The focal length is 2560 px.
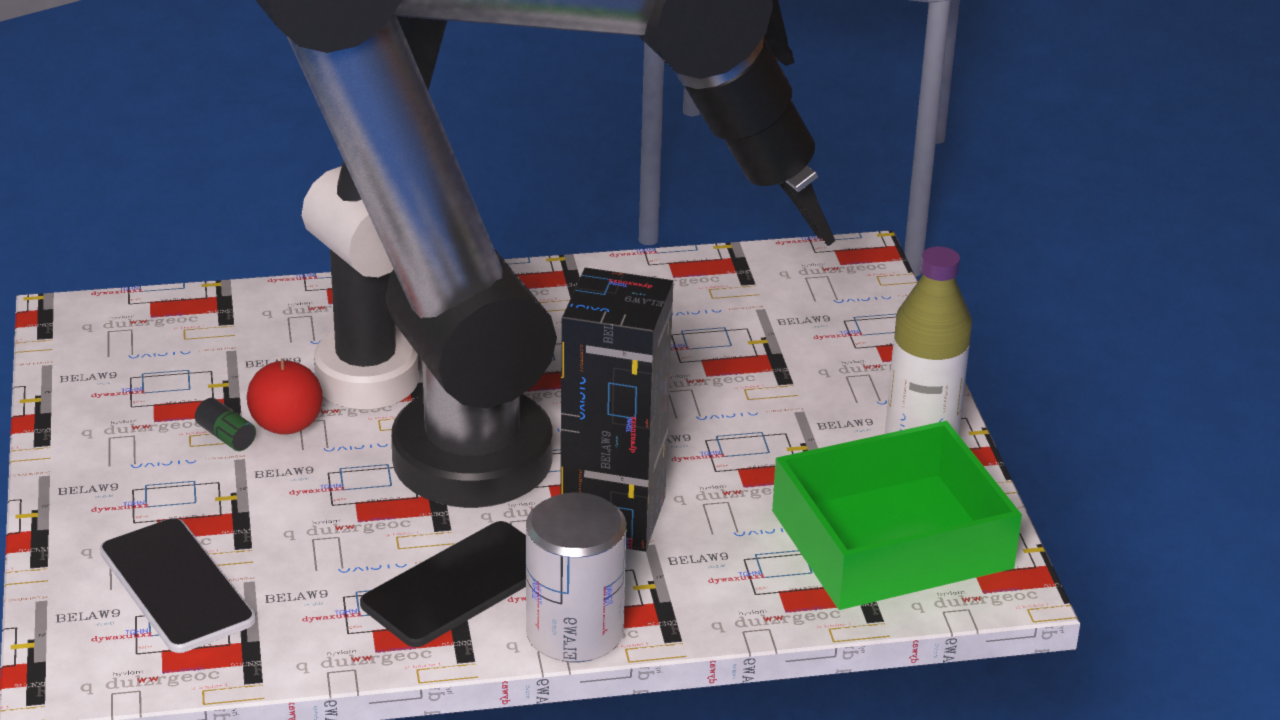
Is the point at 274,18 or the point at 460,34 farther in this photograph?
the point at 460,34

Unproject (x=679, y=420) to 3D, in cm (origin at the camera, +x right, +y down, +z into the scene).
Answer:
(3.3, 5.1, 217.3)

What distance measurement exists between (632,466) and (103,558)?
1.378ft

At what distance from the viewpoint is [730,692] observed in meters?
2.906

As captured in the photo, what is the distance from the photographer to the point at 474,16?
186.5cm

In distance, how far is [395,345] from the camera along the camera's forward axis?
2.187 meters

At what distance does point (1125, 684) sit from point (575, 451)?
3.815 ft

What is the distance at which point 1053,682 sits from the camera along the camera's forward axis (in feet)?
9.621

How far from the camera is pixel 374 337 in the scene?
215.1cm

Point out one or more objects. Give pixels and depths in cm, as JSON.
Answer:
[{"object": "phone", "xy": [177, 585], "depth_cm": 196.9}]

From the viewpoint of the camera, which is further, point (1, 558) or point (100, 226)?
point (100, 226)

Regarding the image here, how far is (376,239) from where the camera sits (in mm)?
2083

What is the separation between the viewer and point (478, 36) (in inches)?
164.35

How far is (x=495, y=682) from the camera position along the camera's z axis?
6.245ft

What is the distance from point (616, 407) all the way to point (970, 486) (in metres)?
0.309

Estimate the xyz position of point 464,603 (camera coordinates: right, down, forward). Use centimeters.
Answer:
(-13.4, 18.6, 196.0)

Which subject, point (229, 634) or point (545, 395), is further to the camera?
point (545, 395)

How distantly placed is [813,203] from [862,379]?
0.185m
